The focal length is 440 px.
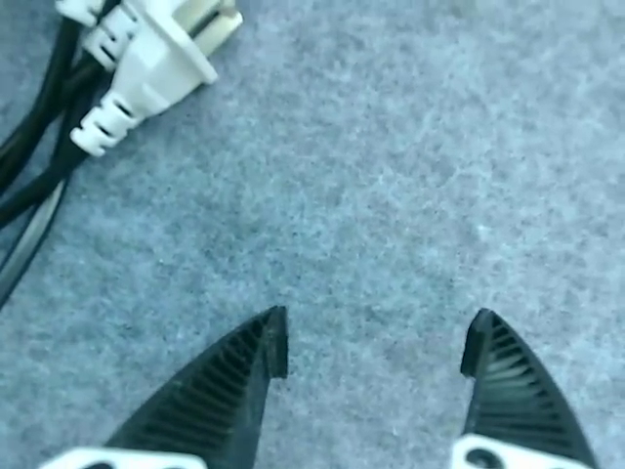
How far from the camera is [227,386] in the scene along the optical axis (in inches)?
3.47

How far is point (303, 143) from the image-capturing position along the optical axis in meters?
0.12

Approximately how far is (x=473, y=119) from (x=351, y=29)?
4.3 cm

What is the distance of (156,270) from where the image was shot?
0.12m

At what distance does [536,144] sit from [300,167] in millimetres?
68

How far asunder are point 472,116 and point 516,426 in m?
0.08

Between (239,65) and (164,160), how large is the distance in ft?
0.11

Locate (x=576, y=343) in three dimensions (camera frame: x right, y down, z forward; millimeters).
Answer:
(74, 31, 128)

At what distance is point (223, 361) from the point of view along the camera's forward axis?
94mm

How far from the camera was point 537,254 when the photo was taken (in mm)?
127

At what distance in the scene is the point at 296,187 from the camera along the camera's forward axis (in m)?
0.12

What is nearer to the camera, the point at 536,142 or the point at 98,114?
the point at 98,114

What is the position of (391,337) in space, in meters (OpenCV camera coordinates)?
(0.019, 0.029, 0.123)

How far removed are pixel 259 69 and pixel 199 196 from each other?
38 mm

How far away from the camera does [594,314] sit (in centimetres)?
12.8

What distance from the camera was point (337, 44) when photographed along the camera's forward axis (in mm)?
123

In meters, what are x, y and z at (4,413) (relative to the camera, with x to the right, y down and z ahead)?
(-0.084, 0.047, 0.116)

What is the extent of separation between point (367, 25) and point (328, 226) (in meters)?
0.06

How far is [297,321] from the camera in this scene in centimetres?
12.1
